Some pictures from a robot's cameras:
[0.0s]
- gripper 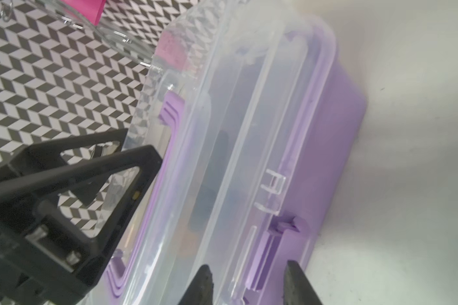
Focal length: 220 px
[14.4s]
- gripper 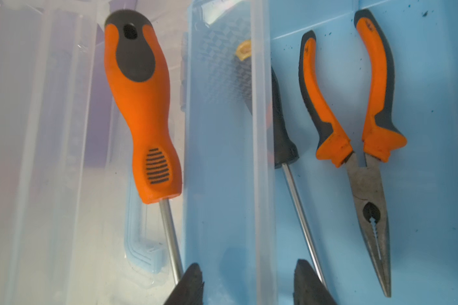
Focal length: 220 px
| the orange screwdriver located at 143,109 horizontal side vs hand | left |
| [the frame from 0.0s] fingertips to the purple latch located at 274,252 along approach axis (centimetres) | 3 |
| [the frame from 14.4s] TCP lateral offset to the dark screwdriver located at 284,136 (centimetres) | right: 4 |
